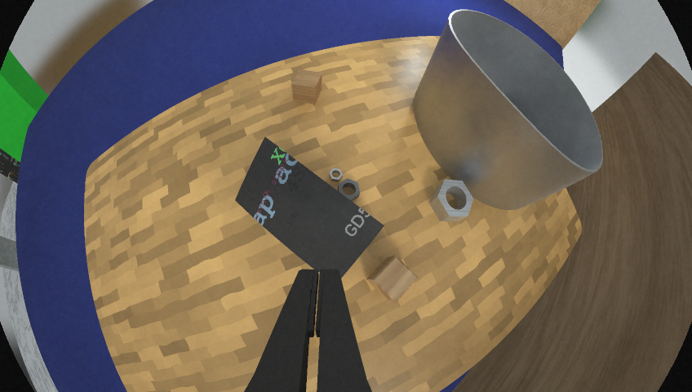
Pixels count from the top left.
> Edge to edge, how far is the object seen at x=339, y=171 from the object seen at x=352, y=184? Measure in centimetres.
0.4
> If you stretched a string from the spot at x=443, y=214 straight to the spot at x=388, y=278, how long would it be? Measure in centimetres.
7.3
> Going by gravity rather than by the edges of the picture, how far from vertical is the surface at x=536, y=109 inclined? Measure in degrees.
1
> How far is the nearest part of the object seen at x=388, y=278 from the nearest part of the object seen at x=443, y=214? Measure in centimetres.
5.5
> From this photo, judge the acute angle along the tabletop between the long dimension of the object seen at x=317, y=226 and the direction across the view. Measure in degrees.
37
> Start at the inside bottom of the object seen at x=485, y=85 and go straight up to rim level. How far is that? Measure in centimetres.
9.9
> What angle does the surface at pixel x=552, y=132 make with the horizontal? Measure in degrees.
89
